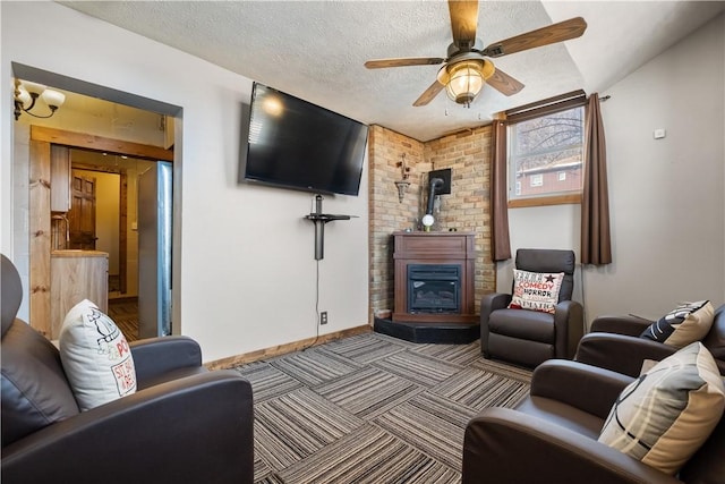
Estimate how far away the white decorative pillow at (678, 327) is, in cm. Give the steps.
Edge pixels: (641, 337), (715, 309)
Real span ≈ 36.4 cm
Span in the image = √((715 − 641)² + (337 − 309)²) = 79 px
Focal length ≈ 310 px
Depth = focal length × real span / span in the image = 310 × 36.4 / 79 = 142.8 cm
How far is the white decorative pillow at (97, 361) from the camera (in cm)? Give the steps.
Edge pixels: (76, 304), (112, 401)
Real span ≈ 34.3 cm
Span in the image = √((112 − 76)² + (401 − 304)²) = 103 px
Depth = focal length × real span / span in the image = 310 × 34.3 / 103 = 103.2 cm
